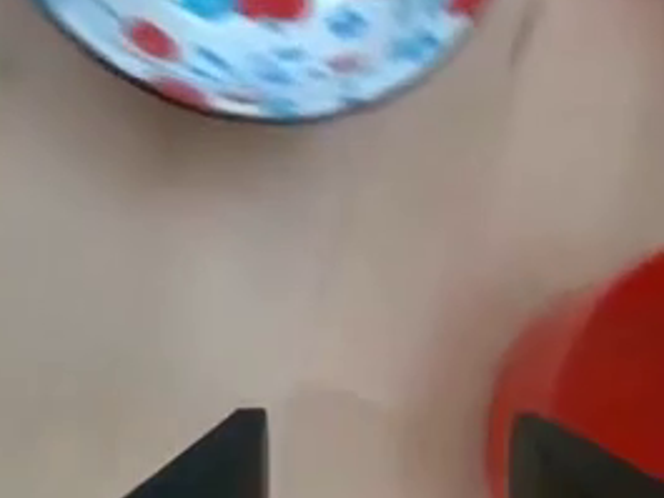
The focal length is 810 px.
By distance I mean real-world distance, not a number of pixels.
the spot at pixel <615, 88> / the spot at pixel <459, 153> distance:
6.3 centimetres
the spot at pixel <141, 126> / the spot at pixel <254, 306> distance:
5.7 centimetres
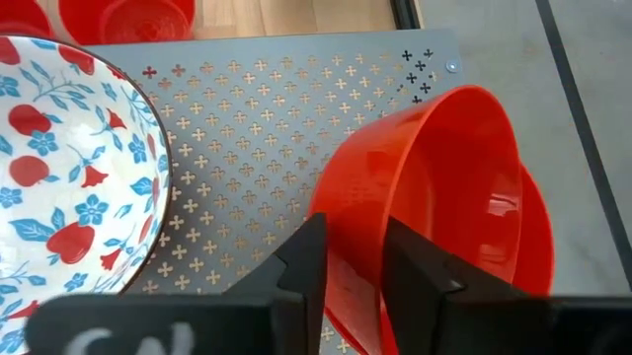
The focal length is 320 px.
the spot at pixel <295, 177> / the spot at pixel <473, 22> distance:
165.9 centimetres
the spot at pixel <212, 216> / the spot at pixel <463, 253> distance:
13.3 centimetres
